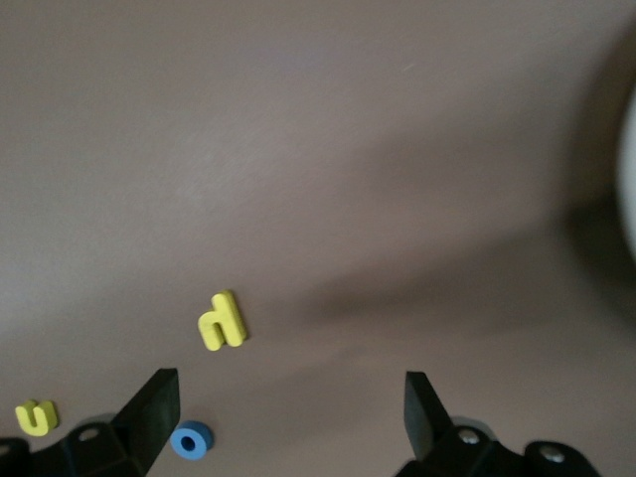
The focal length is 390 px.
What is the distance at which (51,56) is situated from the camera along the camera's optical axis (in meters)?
0.21

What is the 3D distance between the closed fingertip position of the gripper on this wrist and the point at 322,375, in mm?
65

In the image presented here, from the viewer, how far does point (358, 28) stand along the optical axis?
0.587 ft

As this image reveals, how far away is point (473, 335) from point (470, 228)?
0.06 metres

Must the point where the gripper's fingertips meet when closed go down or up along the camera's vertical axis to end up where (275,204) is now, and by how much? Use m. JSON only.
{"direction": "up", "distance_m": 0.079}

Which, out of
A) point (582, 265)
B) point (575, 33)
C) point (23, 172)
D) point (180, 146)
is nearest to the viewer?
point (575, 33)

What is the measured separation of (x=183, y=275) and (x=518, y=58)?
206 mm

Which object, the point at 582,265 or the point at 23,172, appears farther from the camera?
the point at 23,172

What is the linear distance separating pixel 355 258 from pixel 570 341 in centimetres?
11.7

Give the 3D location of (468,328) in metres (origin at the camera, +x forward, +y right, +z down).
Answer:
(0.202, 0.078, 0.047)

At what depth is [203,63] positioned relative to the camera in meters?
0.20

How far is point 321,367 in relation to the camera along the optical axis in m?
0.22

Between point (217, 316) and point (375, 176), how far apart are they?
0.388 ft

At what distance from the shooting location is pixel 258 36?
188 mm

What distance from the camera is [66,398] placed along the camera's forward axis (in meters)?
0.27

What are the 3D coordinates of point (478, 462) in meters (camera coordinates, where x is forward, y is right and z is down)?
(0.095, 0.039, 0.055)

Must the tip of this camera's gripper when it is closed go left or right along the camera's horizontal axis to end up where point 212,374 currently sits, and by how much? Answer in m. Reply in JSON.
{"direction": "left", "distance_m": 0.057}

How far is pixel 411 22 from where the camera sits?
17.4cm

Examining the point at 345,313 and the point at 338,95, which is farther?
the point at 345,313

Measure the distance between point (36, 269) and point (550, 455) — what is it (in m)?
0.29

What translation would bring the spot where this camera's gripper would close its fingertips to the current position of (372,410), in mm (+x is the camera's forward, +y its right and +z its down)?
(60, 41, 40)

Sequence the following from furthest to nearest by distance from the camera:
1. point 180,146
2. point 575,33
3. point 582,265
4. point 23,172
point 23,172, point 180,146, point 582,265, point 575,33

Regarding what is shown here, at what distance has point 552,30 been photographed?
0.17 meters

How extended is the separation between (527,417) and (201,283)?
19.7 centimetres

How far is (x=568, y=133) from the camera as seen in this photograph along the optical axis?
172 millimetres

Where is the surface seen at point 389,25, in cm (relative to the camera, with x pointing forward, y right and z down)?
(17.6, 3.2, -9.9)

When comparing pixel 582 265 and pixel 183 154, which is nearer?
pixel 582 265
